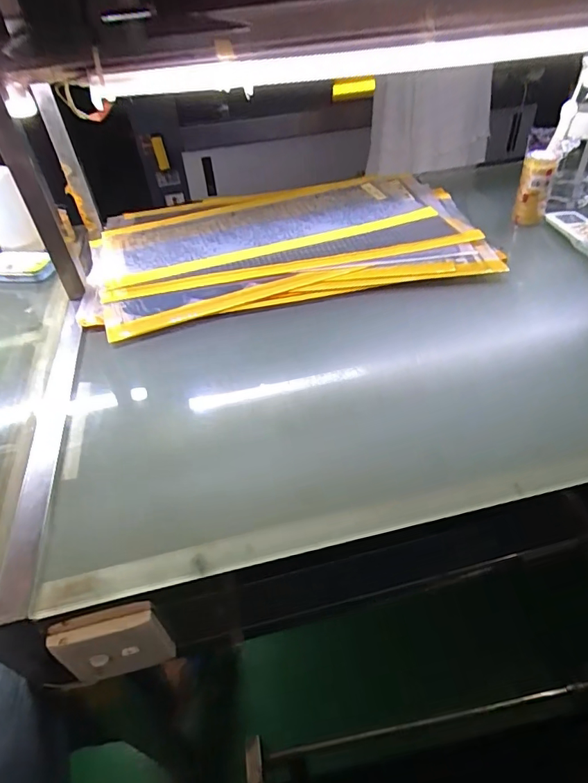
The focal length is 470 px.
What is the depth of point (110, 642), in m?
0.406
